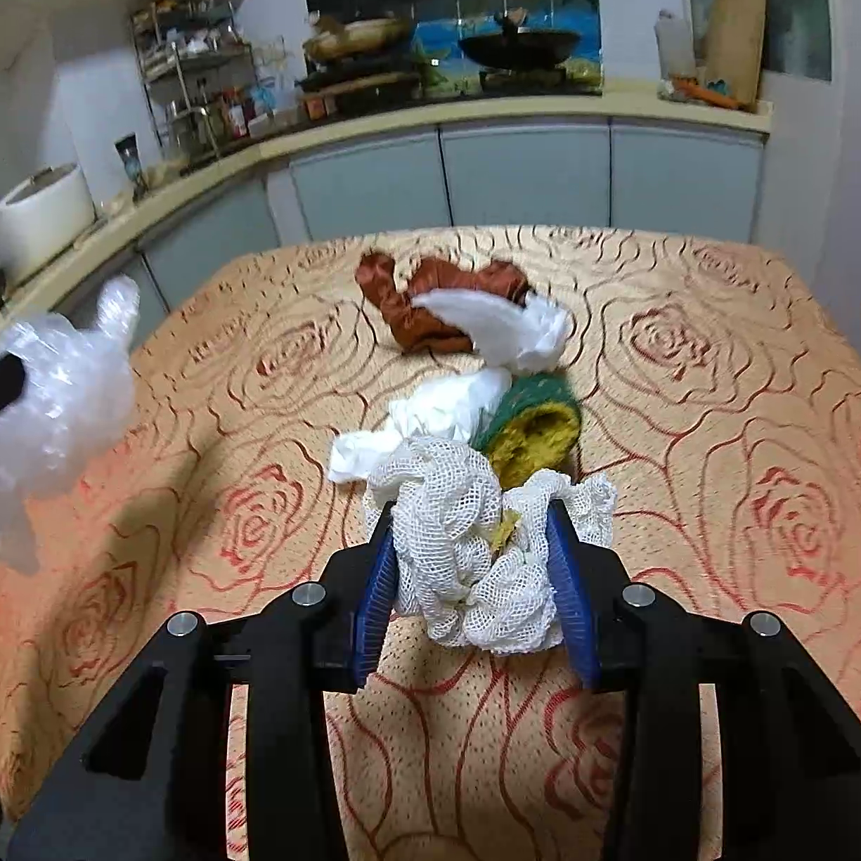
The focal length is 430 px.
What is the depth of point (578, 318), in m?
0.277
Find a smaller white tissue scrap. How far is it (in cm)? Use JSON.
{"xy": [444, 405], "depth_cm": 18.4}
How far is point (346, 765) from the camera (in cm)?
10.8
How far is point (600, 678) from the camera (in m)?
0.061
